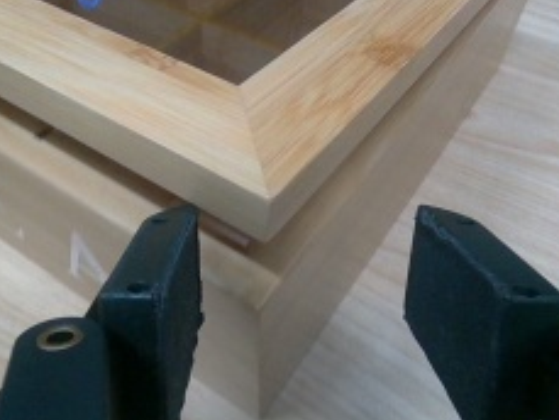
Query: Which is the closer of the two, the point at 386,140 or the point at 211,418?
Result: the point at 386,140
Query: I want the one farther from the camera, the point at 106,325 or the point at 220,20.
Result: the point at 220,20
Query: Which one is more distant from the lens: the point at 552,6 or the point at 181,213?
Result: the point at 552,6
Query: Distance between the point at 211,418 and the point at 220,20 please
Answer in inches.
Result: 5.3 in
